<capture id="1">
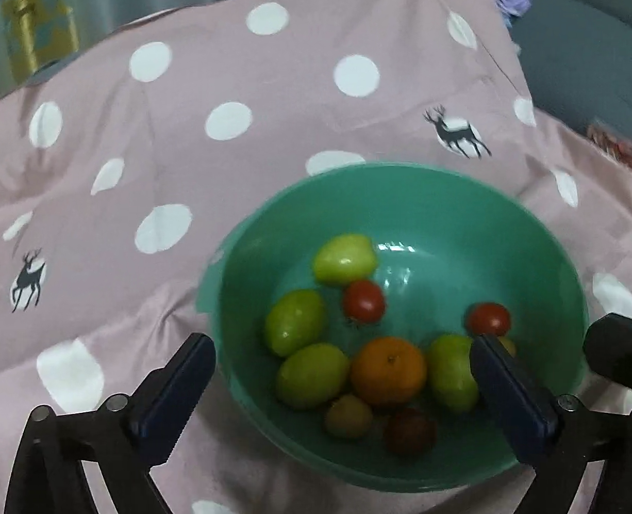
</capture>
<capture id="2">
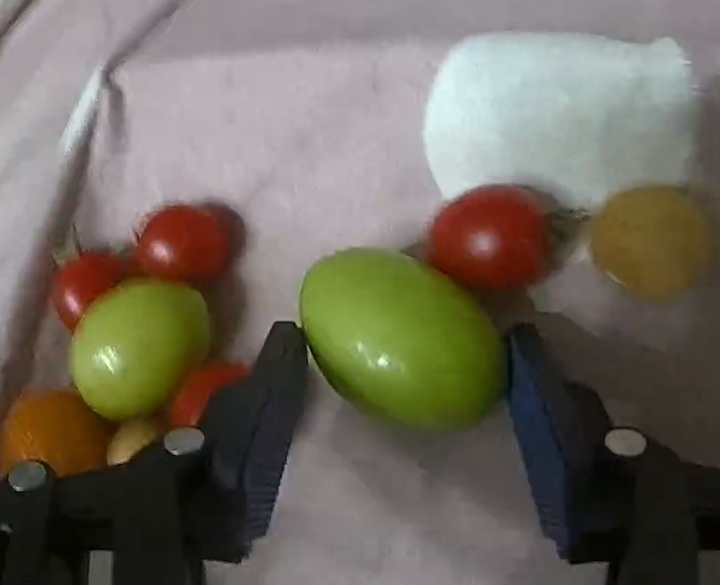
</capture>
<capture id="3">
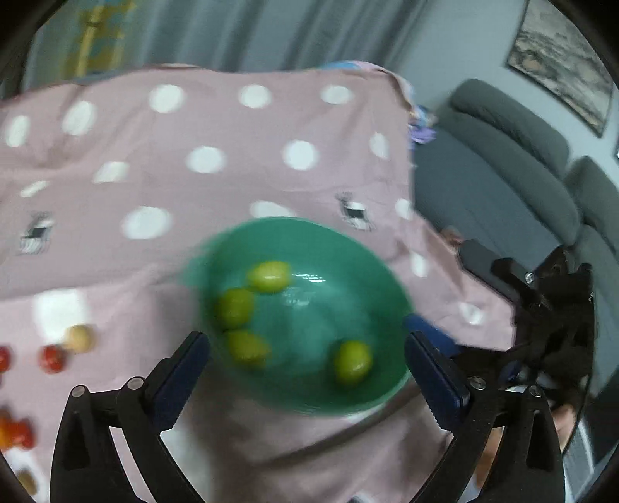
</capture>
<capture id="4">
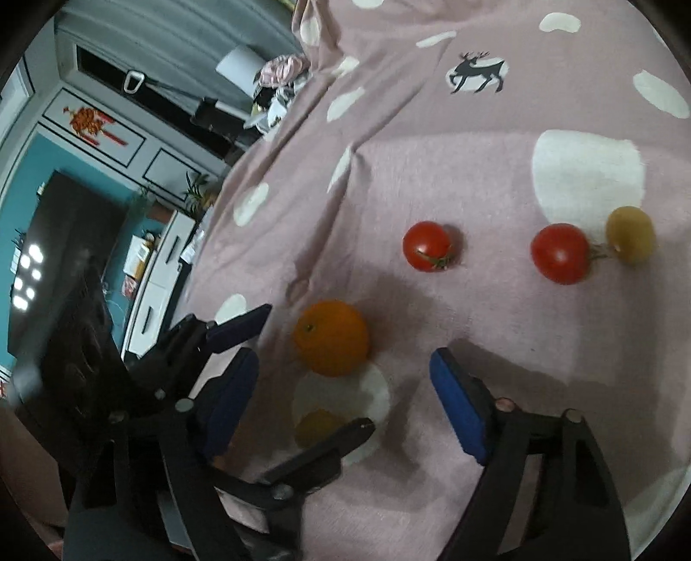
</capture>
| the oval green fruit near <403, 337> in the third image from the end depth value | 10.5 cm |
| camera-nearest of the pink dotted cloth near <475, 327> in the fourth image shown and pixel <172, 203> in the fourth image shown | the pink dotted cloth near <475, 327> in the fourth image shown |
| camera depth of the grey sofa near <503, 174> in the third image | 53.9 cm |
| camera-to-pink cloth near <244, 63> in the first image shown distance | 41.1 cm |
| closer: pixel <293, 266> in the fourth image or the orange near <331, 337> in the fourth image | the orange near <331, 337> in the fourth image |
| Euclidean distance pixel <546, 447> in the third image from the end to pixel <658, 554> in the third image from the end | 3.1 cm |
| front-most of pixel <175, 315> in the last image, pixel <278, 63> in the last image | pixel <278, 63> in the last image |
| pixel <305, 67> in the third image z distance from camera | 83.4 cm |
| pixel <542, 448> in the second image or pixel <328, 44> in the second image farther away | pixel <328, 44> in the second image |
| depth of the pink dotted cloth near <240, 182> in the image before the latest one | 41.4 cm |
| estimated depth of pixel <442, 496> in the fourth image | 8.8 cm |
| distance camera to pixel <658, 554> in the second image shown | 5.7 cm |
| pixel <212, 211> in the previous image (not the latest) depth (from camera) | 34.1 cm |
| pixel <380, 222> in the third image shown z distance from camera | 52.1 cm |
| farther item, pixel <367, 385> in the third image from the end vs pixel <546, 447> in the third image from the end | pixel <367, 385> in the third image from the end |
